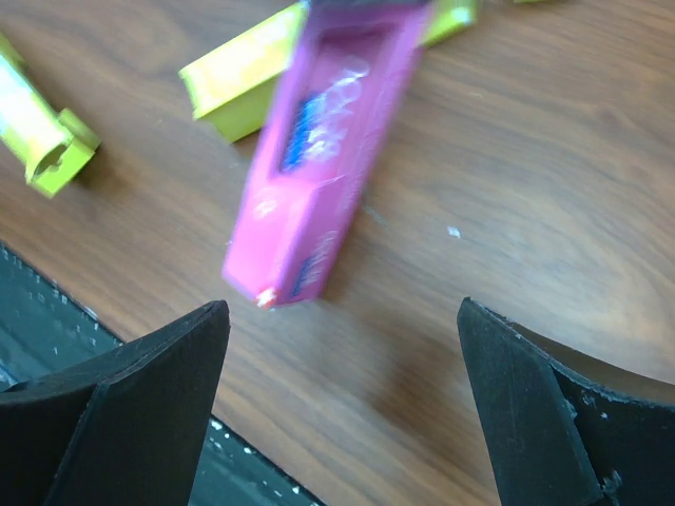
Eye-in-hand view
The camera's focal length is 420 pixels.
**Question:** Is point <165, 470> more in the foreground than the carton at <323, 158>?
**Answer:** yes

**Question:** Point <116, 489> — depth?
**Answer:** Maybe 0.079m.

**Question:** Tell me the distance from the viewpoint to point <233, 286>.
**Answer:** I'd estimate 0.247m.

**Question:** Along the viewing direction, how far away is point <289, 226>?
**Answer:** It's roughly 0.179m from the lens.

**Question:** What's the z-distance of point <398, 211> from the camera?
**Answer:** Estimated at 0.231m.

